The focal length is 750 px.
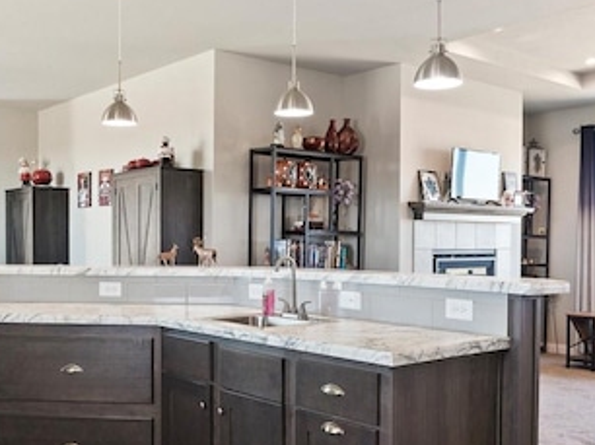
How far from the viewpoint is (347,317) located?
3.43 meters

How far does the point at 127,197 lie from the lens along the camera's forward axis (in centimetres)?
634

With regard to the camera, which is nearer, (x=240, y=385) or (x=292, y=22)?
(x=240, y=385)

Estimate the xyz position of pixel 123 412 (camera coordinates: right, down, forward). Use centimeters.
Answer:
(-82, 90, 344)

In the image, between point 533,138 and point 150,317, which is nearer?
point 150,317

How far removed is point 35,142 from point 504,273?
533cm

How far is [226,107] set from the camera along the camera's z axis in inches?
234

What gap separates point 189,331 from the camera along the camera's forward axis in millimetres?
3266

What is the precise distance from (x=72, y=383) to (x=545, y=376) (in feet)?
16.5

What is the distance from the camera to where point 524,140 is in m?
8.77

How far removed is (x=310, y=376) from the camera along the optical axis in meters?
2.71

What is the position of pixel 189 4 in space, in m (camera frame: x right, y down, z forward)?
(-0.68, -1.36, 4.73)

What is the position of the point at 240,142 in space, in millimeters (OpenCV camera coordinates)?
(-466, -636, 6020)

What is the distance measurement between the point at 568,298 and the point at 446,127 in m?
3.05

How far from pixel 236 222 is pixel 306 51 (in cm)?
145

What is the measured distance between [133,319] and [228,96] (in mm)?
2952

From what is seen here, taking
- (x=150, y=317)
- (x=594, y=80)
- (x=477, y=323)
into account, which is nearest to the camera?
(x=477, y=323)

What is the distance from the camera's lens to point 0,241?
8.29 m

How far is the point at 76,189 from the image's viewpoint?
7.69m

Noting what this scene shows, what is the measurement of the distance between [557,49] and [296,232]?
273cm

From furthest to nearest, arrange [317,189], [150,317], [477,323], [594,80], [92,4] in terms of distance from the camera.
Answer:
1. [594,80]
2. [317,189]
3. [92,4]
4. [150,317]
5. [477,323]

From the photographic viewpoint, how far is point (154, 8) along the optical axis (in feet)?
15.7

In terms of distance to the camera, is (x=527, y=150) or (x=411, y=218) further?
(x=527, y=150)
